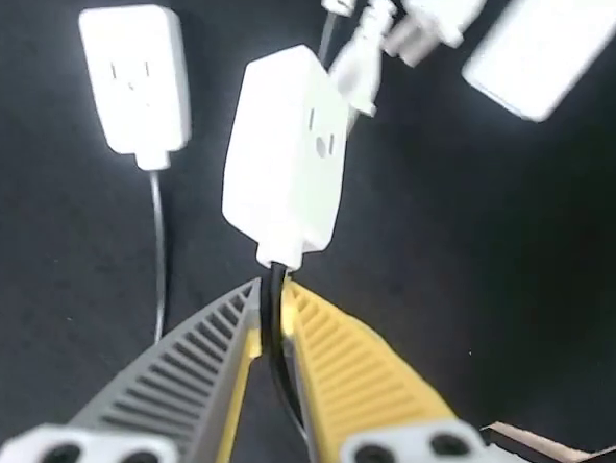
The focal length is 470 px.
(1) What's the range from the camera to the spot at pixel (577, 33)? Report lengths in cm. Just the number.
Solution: 16
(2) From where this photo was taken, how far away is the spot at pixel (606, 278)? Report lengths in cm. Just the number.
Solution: 22
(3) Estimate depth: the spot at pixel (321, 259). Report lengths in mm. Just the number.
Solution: 215
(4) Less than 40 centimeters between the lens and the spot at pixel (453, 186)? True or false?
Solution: True
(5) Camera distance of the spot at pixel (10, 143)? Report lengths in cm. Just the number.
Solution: 19
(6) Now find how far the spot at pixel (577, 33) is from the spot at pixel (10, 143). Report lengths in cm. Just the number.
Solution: 22
